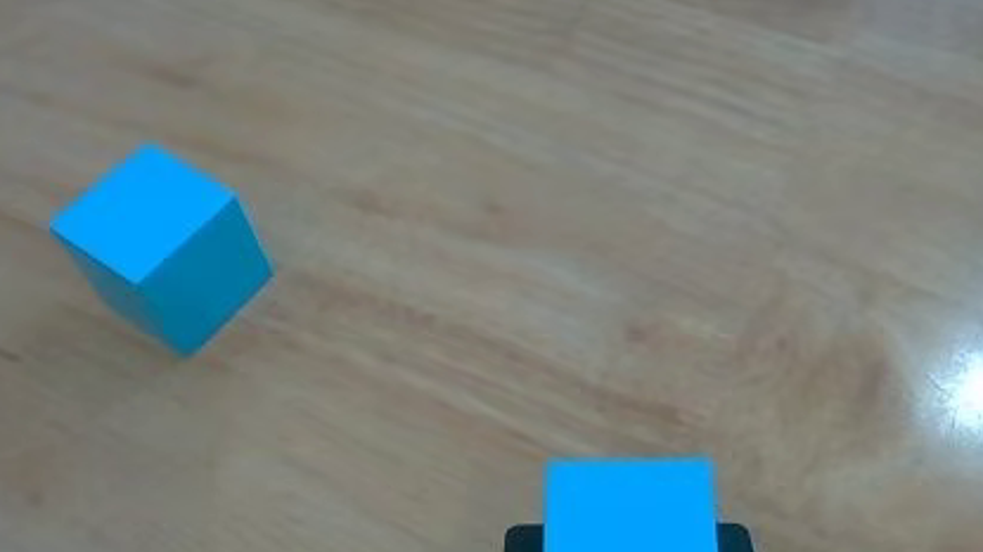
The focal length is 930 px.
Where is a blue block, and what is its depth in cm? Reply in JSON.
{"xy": [162, 238], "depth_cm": 20.2}
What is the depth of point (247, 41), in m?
0.28
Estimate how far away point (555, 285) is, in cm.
23.0
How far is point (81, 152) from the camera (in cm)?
25.8
